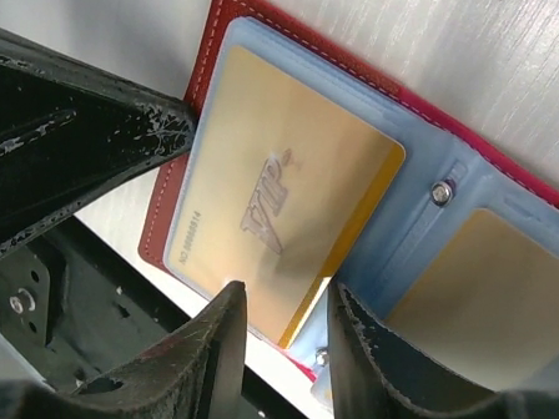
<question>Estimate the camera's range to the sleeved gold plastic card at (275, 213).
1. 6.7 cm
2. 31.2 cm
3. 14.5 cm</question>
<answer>3. 14.5 cm</answer>
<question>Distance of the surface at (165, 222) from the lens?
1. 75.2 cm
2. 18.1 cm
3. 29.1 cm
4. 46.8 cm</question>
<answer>2. 18.1 cm</answer>
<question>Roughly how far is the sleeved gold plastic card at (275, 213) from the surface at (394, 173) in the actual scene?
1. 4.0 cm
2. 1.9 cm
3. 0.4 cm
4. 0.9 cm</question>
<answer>1. 4.0 cm</answer>
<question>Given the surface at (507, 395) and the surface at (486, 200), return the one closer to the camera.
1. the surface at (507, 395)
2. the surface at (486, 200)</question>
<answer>1. the surface at (507, 395)</answer>
